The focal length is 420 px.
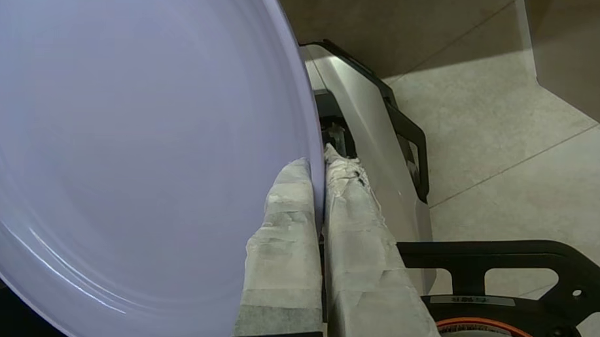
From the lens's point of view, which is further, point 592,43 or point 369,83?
point 369,83

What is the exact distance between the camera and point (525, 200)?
1080 millimetres

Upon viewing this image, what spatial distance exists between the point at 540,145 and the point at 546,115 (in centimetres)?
7.2

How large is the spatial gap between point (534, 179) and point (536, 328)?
3.164ft

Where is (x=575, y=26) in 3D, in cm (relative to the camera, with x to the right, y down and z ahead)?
(37.9, -19.5, 61.0)

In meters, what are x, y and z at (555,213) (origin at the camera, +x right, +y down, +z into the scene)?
(0.633, 0.114, 1.072)

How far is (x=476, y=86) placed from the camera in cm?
102.4

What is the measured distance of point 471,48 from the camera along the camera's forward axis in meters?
1.001

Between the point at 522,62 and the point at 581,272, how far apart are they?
885 mm

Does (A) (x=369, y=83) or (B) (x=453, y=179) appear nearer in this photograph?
(A) (x=369, y=83)

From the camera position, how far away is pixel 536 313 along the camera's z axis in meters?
0.215

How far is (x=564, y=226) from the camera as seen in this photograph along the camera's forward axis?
107.5cm

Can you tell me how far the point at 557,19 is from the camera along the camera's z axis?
0.694 metres

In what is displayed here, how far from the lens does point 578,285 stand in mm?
221

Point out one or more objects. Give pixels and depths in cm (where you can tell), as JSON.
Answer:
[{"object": "purple dish", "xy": [80, 151]}, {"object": "floor", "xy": [549, 151], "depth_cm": 102.9}]

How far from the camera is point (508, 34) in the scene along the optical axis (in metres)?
0.972

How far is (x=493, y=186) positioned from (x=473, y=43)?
35.6cm
